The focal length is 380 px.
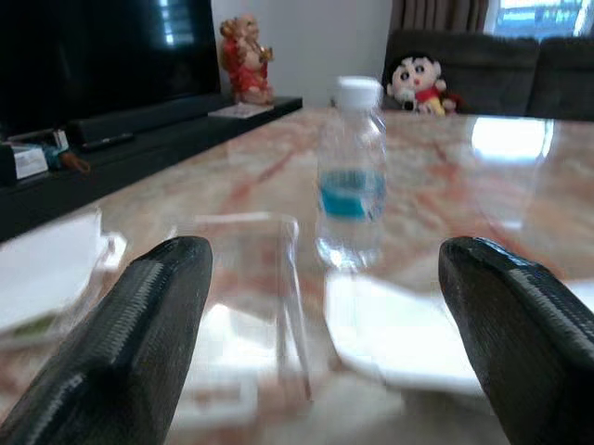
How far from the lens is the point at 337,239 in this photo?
0.294 metres

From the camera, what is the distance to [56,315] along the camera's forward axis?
0.810ft

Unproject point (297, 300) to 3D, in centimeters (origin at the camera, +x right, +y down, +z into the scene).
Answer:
(0.0, 5.6, 25.6)

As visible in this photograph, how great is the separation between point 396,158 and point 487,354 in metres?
0.502

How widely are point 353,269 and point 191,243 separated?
217mm

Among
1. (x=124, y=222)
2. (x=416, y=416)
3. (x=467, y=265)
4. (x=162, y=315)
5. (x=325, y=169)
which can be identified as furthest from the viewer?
(x=124, y=222)

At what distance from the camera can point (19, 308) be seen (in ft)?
0.804

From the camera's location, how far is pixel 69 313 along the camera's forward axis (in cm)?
24.8

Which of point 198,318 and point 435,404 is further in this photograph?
point 435,404

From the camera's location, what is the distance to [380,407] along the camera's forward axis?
0.600 feet

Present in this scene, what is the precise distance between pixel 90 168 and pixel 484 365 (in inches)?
44.72

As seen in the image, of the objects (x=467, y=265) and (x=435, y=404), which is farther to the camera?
(x=435, y=404)

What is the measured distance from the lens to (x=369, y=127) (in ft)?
0.863

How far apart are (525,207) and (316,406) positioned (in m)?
0.328

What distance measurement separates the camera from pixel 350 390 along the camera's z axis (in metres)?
0.192

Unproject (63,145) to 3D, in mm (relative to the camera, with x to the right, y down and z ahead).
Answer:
(-713, -222, 1141)

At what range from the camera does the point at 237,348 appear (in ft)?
0.715

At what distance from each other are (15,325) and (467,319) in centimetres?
27.2

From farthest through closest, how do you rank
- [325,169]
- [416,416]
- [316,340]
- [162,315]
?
[325,169] > [316,340] > [416,416] > [162,315]

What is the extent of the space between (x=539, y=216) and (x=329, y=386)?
0.300m

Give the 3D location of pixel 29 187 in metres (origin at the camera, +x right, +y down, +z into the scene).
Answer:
(-0.650, -0.073, 0.906)

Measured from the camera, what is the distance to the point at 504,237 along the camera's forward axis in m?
0.333

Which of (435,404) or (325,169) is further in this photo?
(325,169)
